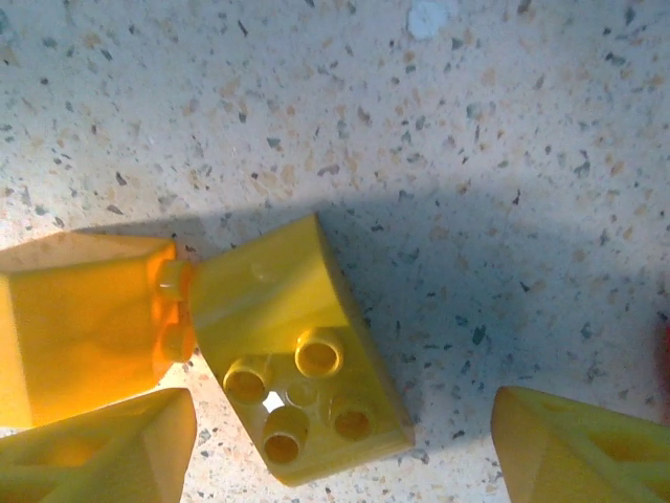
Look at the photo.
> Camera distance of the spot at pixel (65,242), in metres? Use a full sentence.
The depth of the spot at pixel (65,242) is 0.091 meters.
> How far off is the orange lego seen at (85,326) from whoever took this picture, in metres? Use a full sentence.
The orange lego seen at (85,326) lies at roughly 0.079 meters from the camera.
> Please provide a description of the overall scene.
Two toy building bricks, one yellow and one orange, rest close together on a pale, speckled surface. Two yellow gripper fingers extend into view from the lower corners, and part of a red object appears at the right edge. A broad shadow falls across the surface around the bricks.
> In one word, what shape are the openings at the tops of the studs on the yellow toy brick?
Round
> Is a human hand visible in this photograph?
No, none is visible.
